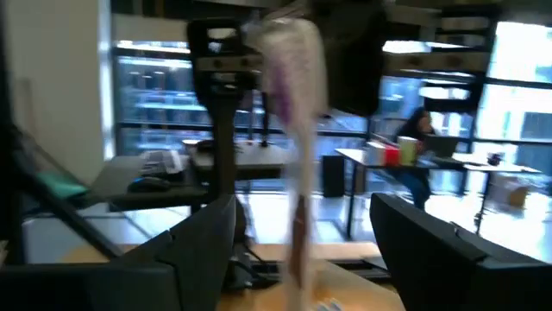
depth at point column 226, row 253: 0.09 m
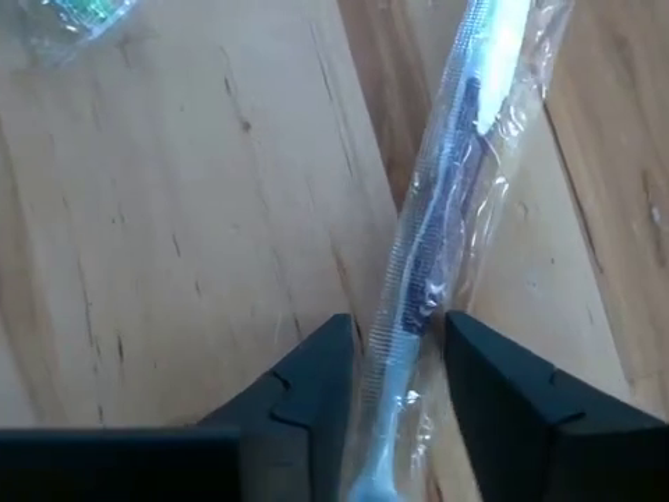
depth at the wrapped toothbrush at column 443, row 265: 0.10 m
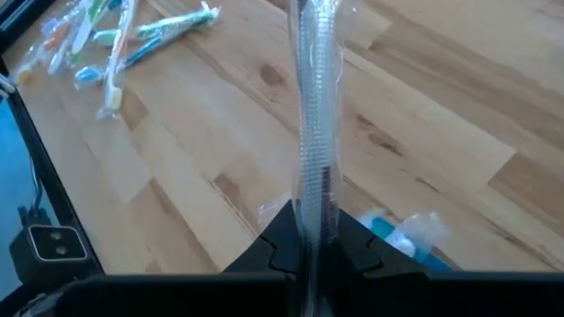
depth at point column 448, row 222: 0.20 m
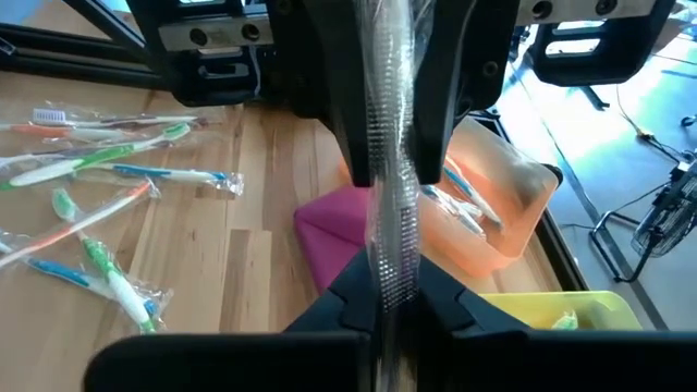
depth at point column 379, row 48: 0.08 m
